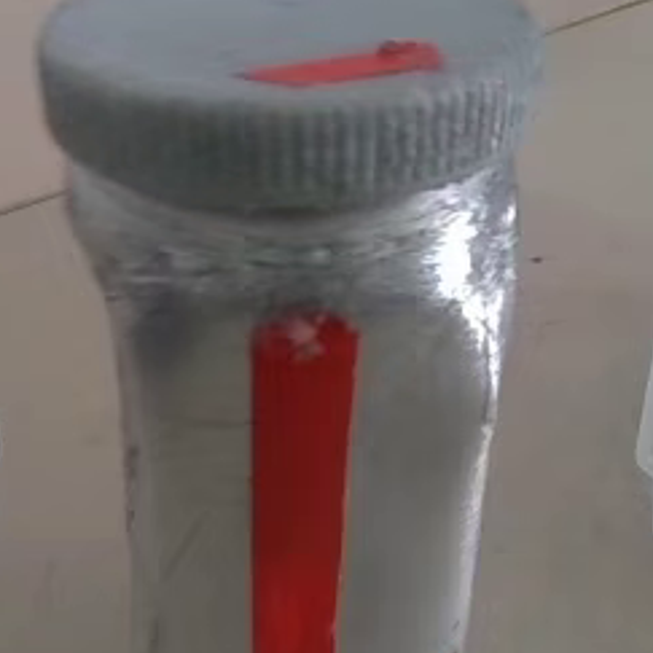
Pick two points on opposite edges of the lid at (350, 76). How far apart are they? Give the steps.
Real span ≈ 4.4 cm
Edges: (41, 76), (536, 76)
Span in pixels = 536 - 41 = 495 px
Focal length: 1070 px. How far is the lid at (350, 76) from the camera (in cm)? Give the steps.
Distance from the camera = focal length * real span / span in pixels = 1070 * 4.4 / 495 = 9.5 cm
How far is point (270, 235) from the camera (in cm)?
9.1
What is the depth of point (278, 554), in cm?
11.3
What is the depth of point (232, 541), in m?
0.11
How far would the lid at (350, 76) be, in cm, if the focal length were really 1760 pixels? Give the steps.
Distance from the camera = focal length * real span / span in pixels = 1760 * 4.4 / 495 = 15.6 cm
